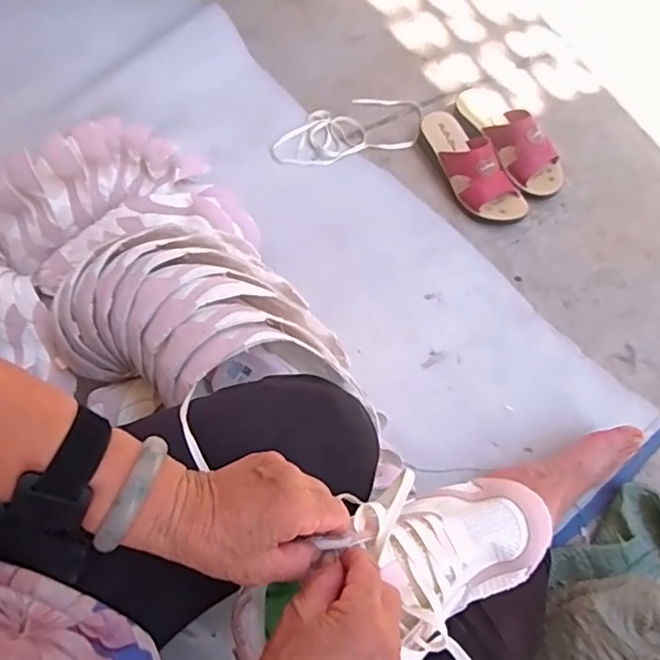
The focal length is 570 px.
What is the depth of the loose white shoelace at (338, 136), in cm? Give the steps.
Edges: (271, 147), (421, 116)
Physical size parallel to the image plane ~ 25.6 cm
Apparent size = sqrt((421 - 271)**2 + (147 - 116)**2) = 153 px
Depth = focal length * physical size / apparent size = 570 * 25.6 / 153 = 95.4 cm
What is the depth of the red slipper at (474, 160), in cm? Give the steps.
Edges: (435, 111), (505, 224)
Physical size parallel to the image plane ~ 20.8 cm
Apparent size = sqrt((505 - 435)**2 + (224 - 111)**2) = 133 px
Depth = focal length * physical size / apparent size = 570 * 20.8 / 133 = 89.1 cm
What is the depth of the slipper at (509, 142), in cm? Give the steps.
Edges: (474, 88), (559, 192)
Physical size parallel to the image plane ~ 21.7 cm
Apparent size = sqrt((559 - 474)**2 + (192 - 88)**2) = 134 px
Depth = focal length * physical size / apparent size = 570 * 21.7 / 134 = 92.3 cm
